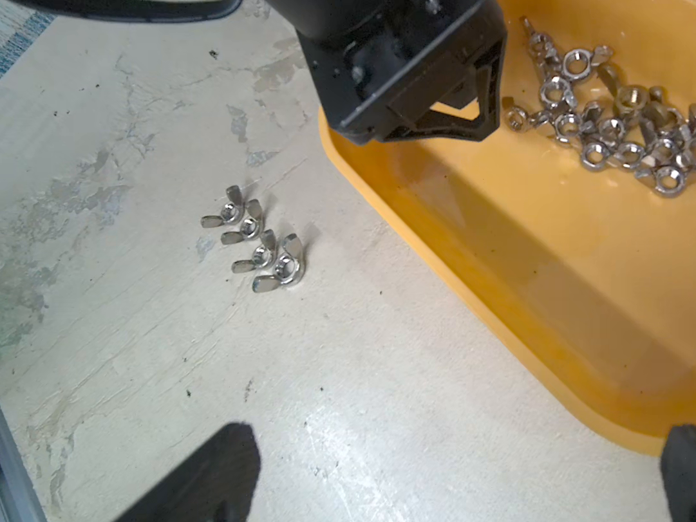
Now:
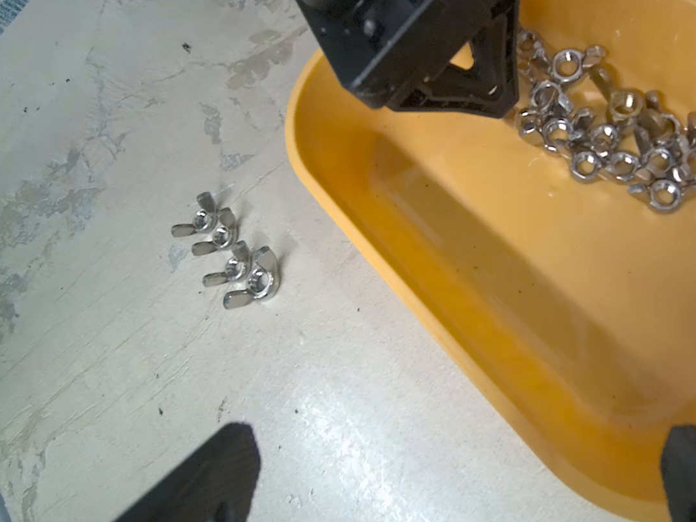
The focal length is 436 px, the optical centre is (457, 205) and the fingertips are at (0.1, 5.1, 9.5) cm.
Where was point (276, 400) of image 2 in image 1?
[301, 379]
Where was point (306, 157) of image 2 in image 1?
[342, 151]
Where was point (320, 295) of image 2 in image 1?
[344, 280]
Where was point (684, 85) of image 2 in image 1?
[684, 81]
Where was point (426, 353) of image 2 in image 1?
[446, 331]
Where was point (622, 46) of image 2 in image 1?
[627, 46]
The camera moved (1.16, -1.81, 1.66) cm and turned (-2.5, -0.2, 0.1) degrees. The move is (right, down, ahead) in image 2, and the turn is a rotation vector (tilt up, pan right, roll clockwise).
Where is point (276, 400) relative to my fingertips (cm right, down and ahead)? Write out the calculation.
Match in image 1: (301, 379)
Lens distortion: small
Corrected for the turn = (301, 379) rotated by (2.5, 0.2, -0.1) degrees = (306, 357)
Disparity in y = 357 - 400 = -43 px
Pixels from centre = 357 - 205 = 152 px
Depth = (focal length · move down - pixels from centre · move ahead) / disparity = (436 · (-1.81) - 152 · 1.66) / (-43) = (-789.16 - 252.32) / (-43) = -1041.48 / (-43) = 24.2 cm
Right of the camera ≈ -10.1 cm
Down from the camera ≈ 10.1 cm
From the fingertips = (right, down, depth) - fingertips = (-10.1, 10.1, 24.2) - (0.1, 5.1, 9.5) = (-10.2, 5.0, 14.7) cm
Between the fingers? no
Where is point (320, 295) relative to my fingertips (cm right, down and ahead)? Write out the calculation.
Match in image 1: (344, 280)
Lens distortion: small
Corrected for the turn = (344, 280) rotated by (2.5, 0.2, -0.1) degrees = (346, 261)
Disparity in y = 261 - 295 = -34 px
Pixels from centre = 261 - 205 = 56 px
Depth = (focal length · move down - pixels from centre · move ahead) / disparity = (436 · (-1.81) - 56 · 1.66) / (-34) = (-789.16 - 92.96) / (-34) = -882.12 / (-34) = 25.9 cm
Right of the camera ≈ -8.2 cm
Down from the camera ≈ 5.0 cm
From the fingertips = (right, down, depth) - fingertips = (-8.2, 5.0, 25.9) - (0.1, 5.1, 9.5) = (-8.3, -0.1, 16.4) cm
Between the fingers? no
